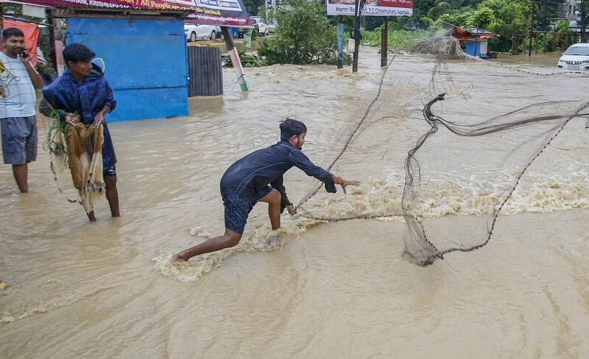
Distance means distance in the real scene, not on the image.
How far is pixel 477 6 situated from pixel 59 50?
3236 cm

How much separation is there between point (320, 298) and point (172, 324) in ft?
3.26

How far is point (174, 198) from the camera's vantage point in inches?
234

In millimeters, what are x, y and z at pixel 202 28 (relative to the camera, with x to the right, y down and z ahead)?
(-4899, -8118, 28896)

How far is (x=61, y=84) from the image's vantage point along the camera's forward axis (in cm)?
447

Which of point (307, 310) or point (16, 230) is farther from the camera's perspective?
point (16, 230)

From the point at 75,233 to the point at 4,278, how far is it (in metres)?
0.90

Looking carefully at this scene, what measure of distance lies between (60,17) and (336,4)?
1410 cm

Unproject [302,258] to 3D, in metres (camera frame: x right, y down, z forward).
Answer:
(0.07, 0.63, 4.38)

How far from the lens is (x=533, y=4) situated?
38.6 m

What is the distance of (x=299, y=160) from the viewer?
3.96 meters

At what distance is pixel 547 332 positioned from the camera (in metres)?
3.27

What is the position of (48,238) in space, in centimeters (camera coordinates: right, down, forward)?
(-210, 50, 477)

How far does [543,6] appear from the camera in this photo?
1771 inches

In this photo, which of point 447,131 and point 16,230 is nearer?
point 16,230

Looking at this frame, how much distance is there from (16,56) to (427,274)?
4.35 m

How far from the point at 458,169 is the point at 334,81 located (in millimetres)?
11078

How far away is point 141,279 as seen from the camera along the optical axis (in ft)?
13.2

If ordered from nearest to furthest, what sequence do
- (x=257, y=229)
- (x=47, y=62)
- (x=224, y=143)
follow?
(x=257, y=229) → (x=224, y=143) → (x=47, y=62)

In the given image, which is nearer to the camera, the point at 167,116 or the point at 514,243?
the point at 514,243

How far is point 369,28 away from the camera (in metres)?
46.2

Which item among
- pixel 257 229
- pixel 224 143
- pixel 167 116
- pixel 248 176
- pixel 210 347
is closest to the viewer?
pixel 210 347

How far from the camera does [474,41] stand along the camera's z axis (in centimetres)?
1956
